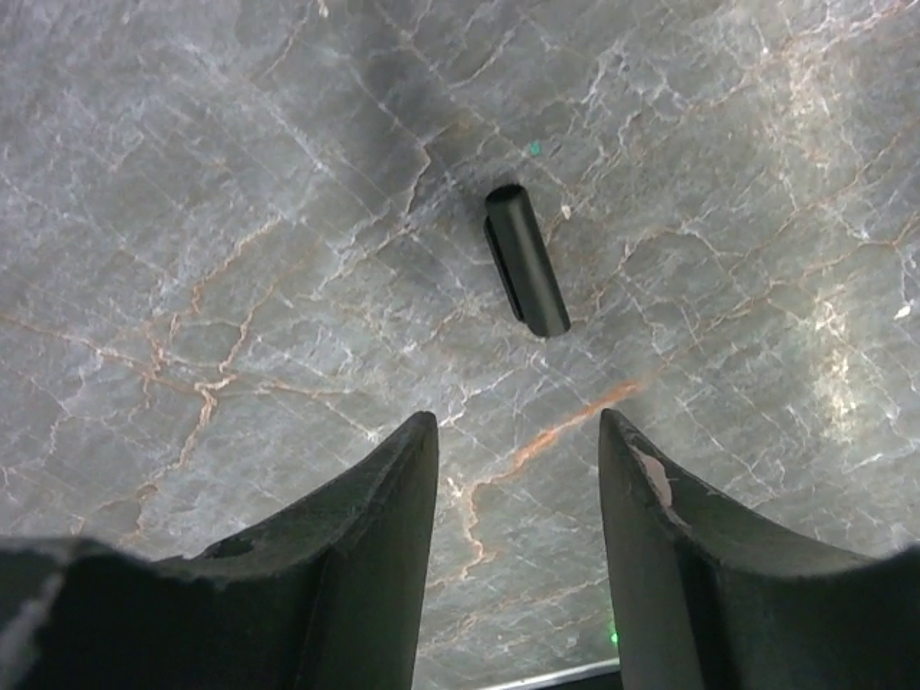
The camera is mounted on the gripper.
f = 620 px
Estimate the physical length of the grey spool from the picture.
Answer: Not in the image
